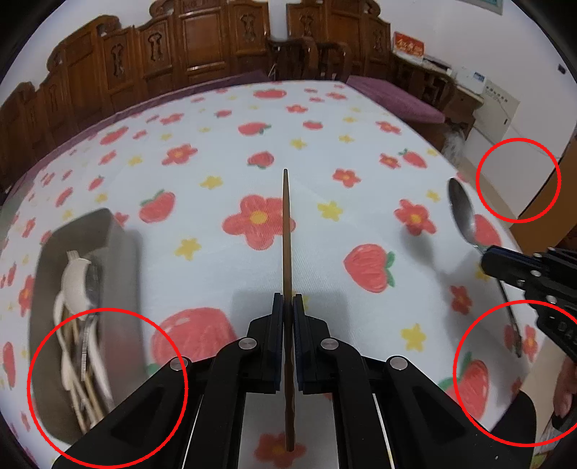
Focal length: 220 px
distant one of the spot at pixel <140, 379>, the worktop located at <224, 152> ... the worktop located at <224, 152>
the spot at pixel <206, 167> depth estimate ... 263 mm
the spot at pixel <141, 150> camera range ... 296 mm
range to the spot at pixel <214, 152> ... 282 mm
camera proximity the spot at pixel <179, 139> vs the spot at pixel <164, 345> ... the spot at pixel <164, 345>
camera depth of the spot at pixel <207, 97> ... 422 mm
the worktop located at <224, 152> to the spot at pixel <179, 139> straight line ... 105 mm
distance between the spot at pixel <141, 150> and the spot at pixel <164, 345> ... 324 mm
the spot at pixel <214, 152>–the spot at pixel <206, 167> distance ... 35 mm
